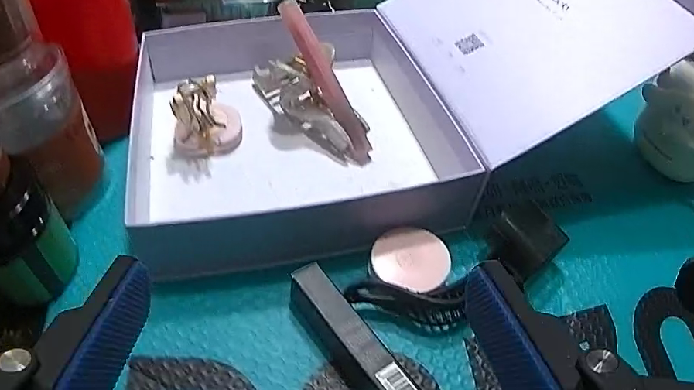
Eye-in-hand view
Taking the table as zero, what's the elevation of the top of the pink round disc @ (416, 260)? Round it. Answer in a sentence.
Measured up from the table, the highest point of the pink round disc @ (416, 260) is at 2 centimeters.
